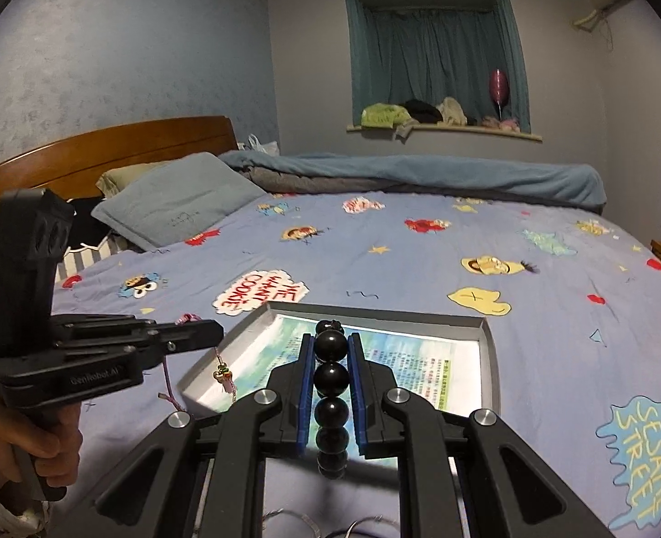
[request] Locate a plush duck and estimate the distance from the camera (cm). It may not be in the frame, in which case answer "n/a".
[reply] n/a
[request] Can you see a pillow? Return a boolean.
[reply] True
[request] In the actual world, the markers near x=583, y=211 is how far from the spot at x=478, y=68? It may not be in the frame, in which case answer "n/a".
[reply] n/a
